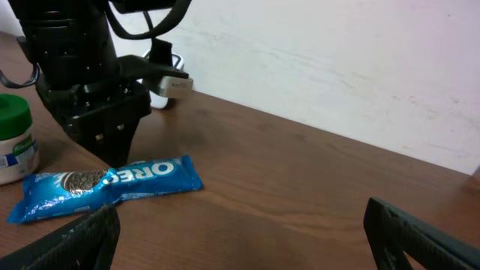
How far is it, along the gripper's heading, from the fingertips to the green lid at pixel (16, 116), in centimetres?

15.7 cm

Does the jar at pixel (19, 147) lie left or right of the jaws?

Left

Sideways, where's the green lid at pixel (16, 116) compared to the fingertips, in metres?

Left 0.227 m

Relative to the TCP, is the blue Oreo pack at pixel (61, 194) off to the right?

Nope

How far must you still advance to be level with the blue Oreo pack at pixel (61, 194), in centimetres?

13.0 cm

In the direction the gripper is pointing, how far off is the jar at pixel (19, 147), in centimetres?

15.4 cm

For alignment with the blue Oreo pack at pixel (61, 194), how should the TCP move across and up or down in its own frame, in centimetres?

Left 18.5 cm; down 9.1 cm

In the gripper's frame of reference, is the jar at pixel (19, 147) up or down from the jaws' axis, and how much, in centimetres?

Down 4.8 cm

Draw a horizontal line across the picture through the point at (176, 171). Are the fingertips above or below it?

Below

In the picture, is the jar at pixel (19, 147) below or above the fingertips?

Above

